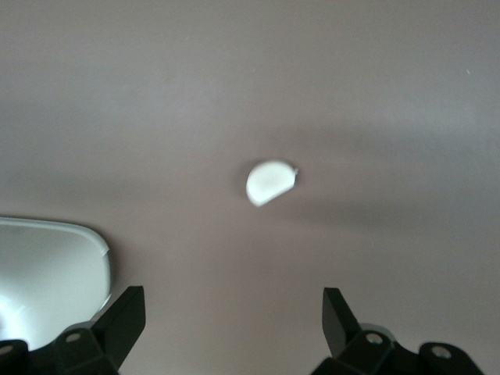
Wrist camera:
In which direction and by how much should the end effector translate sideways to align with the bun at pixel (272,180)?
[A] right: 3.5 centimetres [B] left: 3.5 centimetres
A
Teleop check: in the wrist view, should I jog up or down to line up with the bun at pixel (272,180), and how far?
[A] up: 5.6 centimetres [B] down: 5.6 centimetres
A
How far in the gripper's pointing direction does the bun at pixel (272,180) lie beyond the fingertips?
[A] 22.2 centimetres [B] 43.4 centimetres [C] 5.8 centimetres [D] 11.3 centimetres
A
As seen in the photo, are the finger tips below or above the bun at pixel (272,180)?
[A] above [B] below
B
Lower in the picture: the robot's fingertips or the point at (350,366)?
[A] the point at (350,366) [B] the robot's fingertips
A
